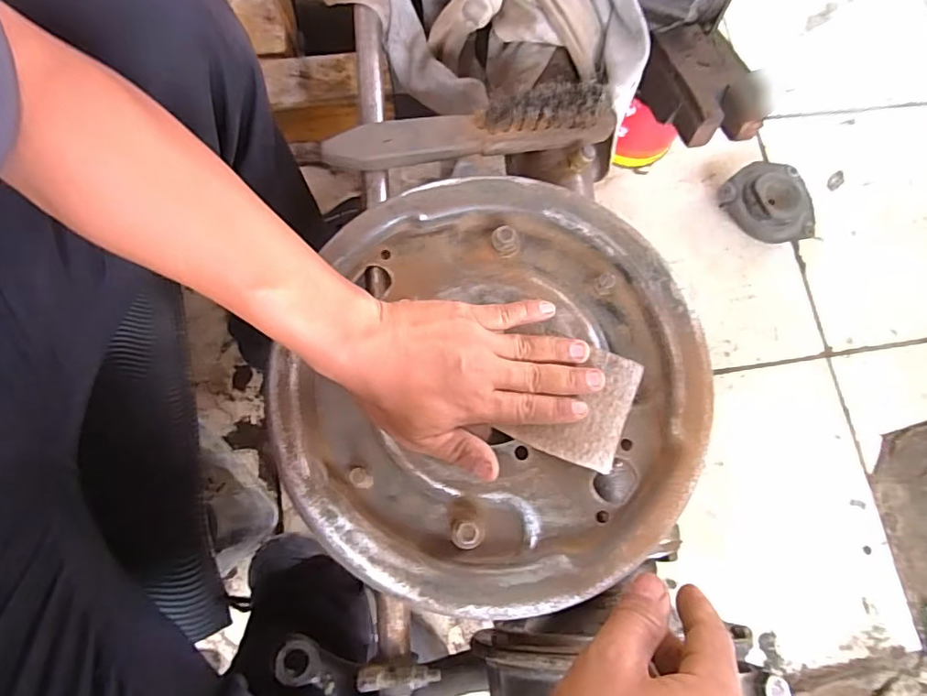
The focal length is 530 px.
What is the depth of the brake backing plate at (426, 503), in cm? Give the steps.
Edge pixels: (266, 398), (711, 398)
Real size across the line of sight ≈ 31.2 cm
Apparent size = 711 - 266 = 445 px
Depth = focal length · real size / apparent size = 530 · 31.2 / 445 = 37.2 cm
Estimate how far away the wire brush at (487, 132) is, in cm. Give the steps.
Edge pixels: (321, 147), (612, 108)
Real size across the line of sight ≈ 23.5 cm
Apparent size = √((612 - 321)² + (147 - 108)²) = 294 px
Depth = focal length · real size / apparent size = 530 · 23.5 / 294 = 42.4 cm
